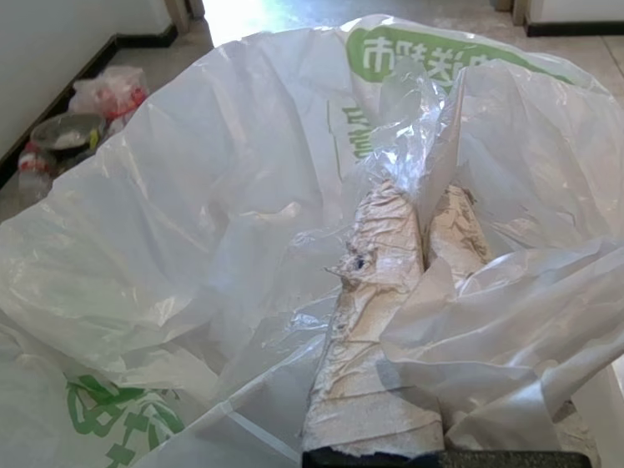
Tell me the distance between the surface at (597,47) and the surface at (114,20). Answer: roughly 5.1 feet
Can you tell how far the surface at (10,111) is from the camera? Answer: roughly 4.7 feet
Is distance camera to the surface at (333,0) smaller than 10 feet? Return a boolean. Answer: true
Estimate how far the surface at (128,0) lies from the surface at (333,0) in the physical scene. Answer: roughly 2.4 feet
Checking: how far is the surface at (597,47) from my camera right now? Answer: roughly 5.1 feet
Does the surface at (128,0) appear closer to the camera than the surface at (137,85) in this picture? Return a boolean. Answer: false
